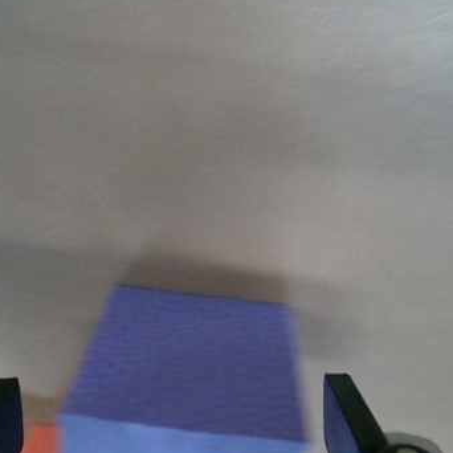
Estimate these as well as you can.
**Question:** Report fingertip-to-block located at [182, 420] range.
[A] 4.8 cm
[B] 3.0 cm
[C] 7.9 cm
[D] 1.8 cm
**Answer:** A

